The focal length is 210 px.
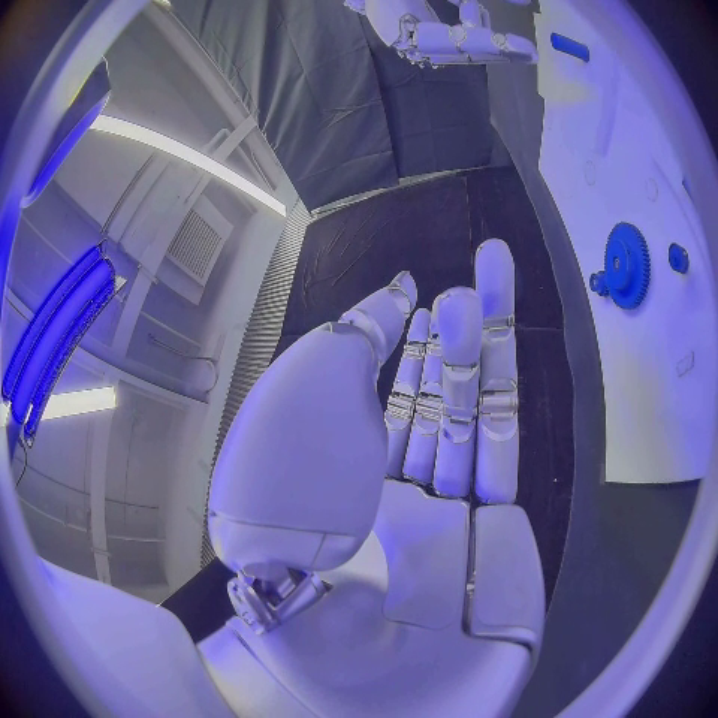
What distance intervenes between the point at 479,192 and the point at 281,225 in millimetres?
1536

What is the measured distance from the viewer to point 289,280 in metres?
1.208

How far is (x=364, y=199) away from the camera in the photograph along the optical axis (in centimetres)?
115.5

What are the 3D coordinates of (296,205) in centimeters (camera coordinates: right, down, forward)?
(-58.4, -110.1, 155.8)

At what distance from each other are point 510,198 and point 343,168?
953 millimetres

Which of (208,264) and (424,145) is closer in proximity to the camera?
(424,145)

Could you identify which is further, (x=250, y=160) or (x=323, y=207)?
(x=250, y=160)

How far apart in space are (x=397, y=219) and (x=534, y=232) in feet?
2.224

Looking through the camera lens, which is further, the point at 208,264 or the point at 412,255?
the point at 208,264

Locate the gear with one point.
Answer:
(623, 268)

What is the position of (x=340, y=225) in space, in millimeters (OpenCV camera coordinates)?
(-140, -678, 1164)

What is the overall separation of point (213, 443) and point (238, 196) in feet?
6.227

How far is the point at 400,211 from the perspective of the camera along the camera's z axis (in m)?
0.982

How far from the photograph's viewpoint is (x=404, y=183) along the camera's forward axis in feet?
3.440

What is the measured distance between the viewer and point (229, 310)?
1422 millimetres

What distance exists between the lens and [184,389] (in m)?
1.279

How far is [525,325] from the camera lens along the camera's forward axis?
58.7 cm

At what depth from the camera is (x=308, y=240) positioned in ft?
4.146
